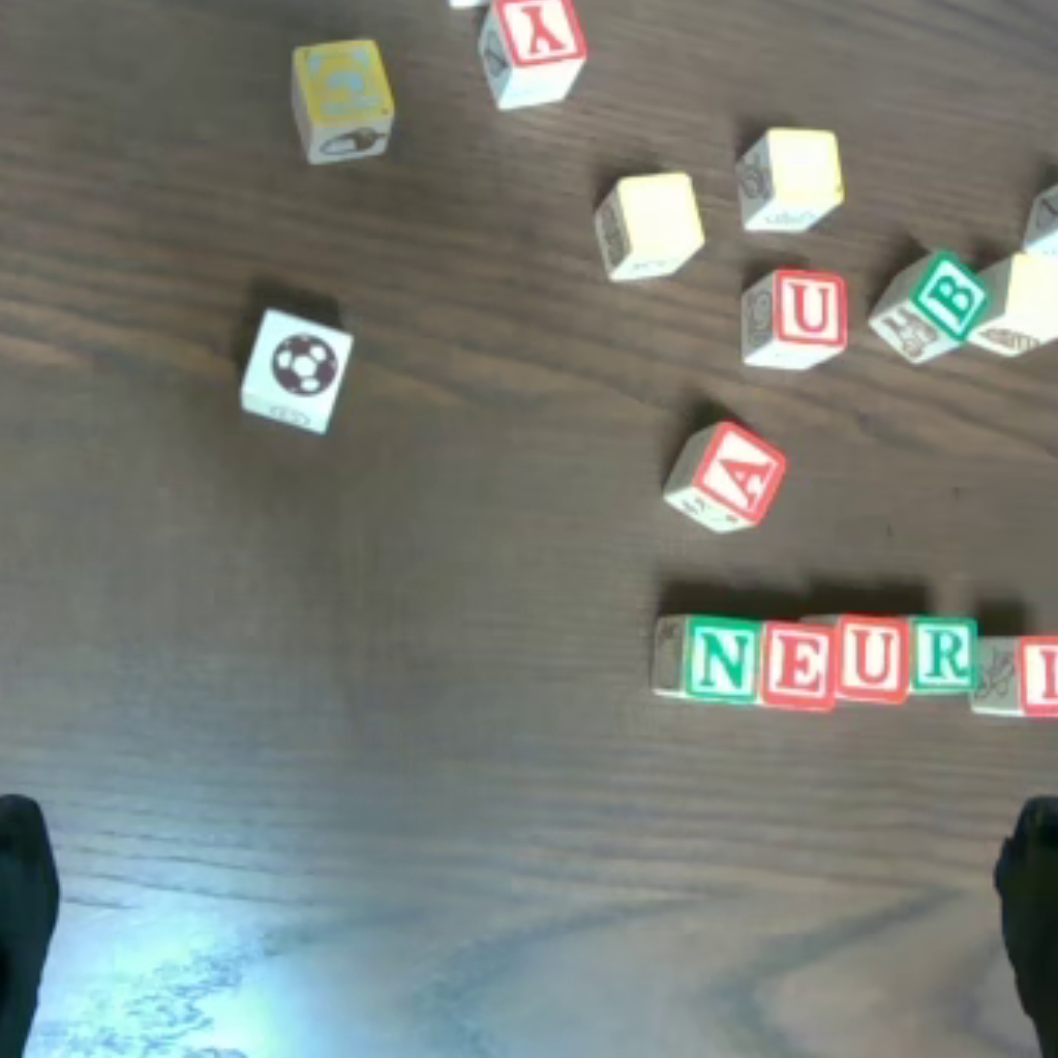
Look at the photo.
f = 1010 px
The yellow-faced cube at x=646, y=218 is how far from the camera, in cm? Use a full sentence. The z-distance from the camera to the yellow-faced cube at x=646, y=218 is 37.5 centimetres.
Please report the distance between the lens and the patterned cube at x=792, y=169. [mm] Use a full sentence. From the lens, the patterned cube at x=792, y=169 is about 395 millimetres away.
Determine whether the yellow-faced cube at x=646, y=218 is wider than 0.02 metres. yes
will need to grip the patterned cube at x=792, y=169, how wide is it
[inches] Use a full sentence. To grasp the patterned cube at x=792, y=169, the gripper must open about 1.6 inches.
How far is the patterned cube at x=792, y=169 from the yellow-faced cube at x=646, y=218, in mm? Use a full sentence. Taking depth into account, the patterned cube at x=792, y=169 and the yellow-faced cube at x=646, y=218 are 68 millimetres apart.
